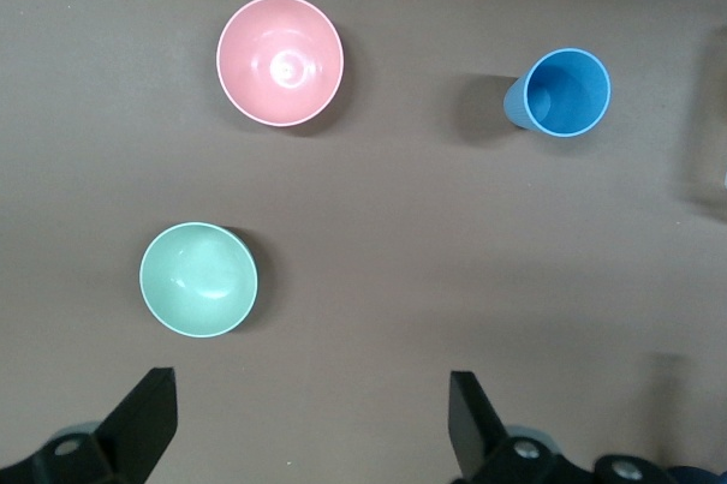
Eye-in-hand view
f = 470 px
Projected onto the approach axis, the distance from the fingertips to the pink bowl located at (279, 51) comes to 0.39 m.
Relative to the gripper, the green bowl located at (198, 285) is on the left.
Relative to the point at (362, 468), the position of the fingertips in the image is higher.
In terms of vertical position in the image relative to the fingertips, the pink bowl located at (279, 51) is further up.
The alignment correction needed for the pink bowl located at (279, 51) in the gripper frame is 0.06 m left and 0.20 m up.
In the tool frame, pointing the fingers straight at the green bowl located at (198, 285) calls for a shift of 0.17 m left and 0.08 m down.
